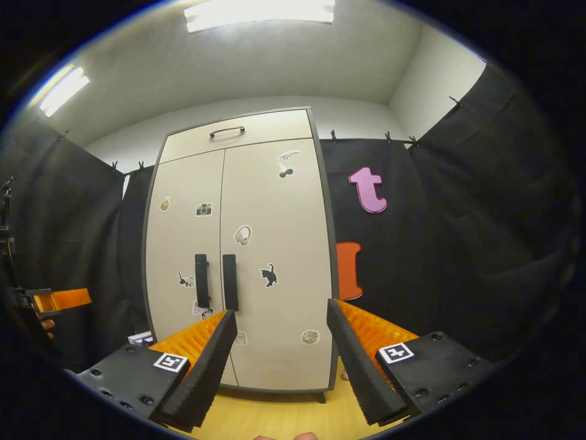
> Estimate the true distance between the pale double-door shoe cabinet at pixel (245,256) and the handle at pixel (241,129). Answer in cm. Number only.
44.3
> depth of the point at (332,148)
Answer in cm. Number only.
108.3
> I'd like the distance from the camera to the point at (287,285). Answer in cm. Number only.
41.3
